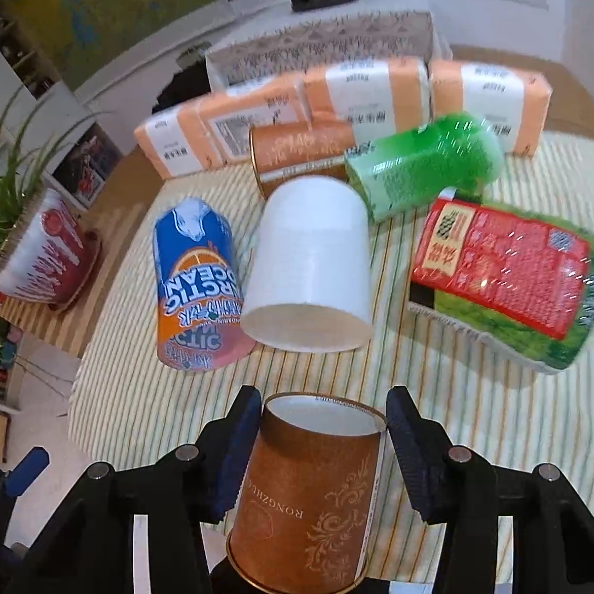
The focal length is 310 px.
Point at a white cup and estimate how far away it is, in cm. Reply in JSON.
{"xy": [308, 297], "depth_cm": 14.5}
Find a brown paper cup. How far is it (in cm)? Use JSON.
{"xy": [305, 510], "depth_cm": 10.2}
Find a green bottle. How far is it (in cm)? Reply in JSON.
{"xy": [401, 172], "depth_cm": 19.4}
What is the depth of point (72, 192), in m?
1.625
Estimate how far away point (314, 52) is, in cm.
68.3
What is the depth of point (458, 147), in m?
0.184
